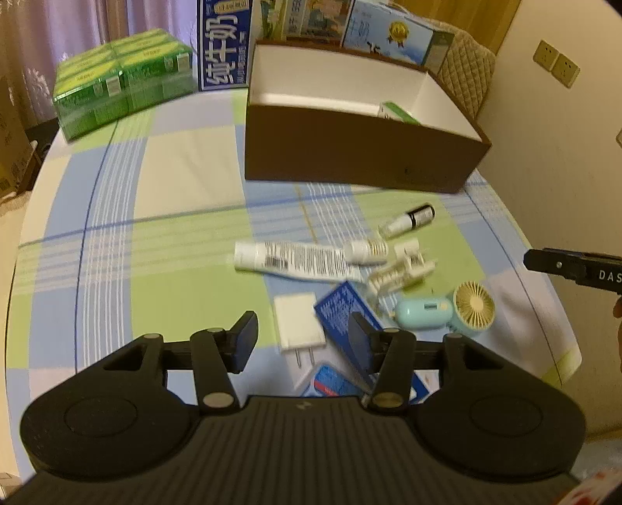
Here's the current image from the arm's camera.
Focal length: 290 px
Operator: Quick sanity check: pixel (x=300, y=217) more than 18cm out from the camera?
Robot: Yes.
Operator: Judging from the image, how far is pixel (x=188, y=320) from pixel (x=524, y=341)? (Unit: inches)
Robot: The estimated distance from pixel (x=524, y=341) to pixel (x=188, y=320) is 16.9in.
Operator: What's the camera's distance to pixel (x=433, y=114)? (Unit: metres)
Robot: The distance from the camera to pixel (x=433, y=114) is 0.481m.
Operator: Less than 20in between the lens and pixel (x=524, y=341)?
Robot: Yes.
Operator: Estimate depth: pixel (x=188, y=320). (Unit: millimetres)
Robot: Relative to the camera, pixel (x=188, y=320) sits at a depth of 268mm.
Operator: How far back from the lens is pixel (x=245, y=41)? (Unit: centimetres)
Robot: From the viewpoint of this photo, pixel (x=245, y=41) is 42.1cm away.
